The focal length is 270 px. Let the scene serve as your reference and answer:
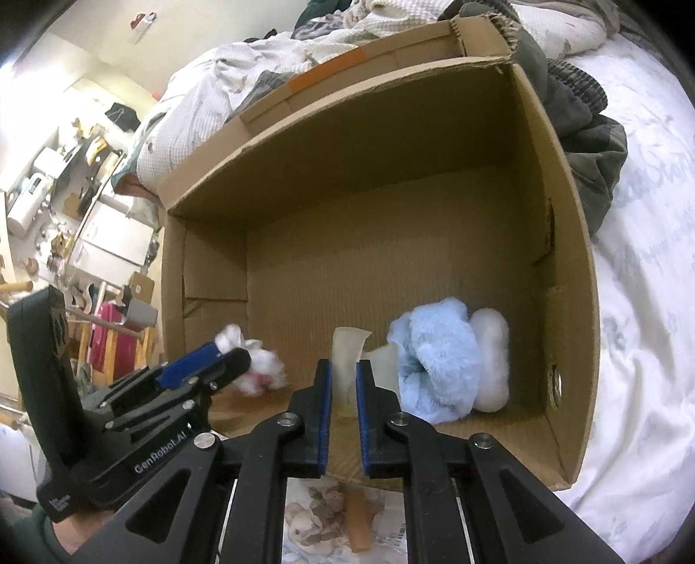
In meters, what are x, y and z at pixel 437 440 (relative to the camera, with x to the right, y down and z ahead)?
(0.027, 0.041, 0.067)

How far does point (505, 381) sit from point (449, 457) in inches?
3.43

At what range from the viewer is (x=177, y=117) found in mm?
368

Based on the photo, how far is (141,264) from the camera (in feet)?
6.752

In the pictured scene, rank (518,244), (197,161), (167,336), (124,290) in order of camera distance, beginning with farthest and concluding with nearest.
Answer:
(124,290) > (197,161) > (167,336) > (518,244)

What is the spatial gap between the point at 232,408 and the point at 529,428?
21.7 centimetres

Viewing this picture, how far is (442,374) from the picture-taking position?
12.9 cm

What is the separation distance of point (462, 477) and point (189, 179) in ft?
1.026

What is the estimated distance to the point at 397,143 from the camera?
0.143 meters

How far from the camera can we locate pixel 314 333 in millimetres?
234

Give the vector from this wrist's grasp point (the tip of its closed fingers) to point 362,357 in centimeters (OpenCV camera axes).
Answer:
(0.8, -0.7, 0.5)

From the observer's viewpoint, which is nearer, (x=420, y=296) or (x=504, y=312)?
(x=504, y=312)

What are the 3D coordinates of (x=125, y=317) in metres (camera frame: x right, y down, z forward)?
(-1.487, 0.113, 1.350)

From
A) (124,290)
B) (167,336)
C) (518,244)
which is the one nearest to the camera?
(518,244)

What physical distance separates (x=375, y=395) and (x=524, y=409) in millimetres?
119

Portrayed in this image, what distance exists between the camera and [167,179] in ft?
0.661

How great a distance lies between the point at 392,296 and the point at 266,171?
0.429ft

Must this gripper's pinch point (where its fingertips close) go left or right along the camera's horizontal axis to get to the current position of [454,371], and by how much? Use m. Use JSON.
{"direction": "right", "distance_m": 0.055}

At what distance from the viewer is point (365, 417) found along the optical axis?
0.081 meters

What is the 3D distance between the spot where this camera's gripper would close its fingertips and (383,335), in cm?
7.8

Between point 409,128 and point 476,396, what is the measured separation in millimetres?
156

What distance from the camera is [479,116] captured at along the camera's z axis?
107mm

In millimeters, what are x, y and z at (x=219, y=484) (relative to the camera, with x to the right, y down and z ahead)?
(-36, 53, 57)

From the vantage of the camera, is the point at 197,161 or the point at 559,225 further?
the point at 197,161

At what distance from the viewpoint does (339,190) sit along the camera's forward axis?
212 millimetres

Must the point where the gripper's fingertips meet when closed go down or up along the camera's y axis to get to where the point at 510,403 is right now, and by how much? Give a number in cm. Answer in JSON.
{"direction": "down", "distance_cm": 3.2}

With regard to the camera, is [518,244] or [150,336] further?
[150,336]
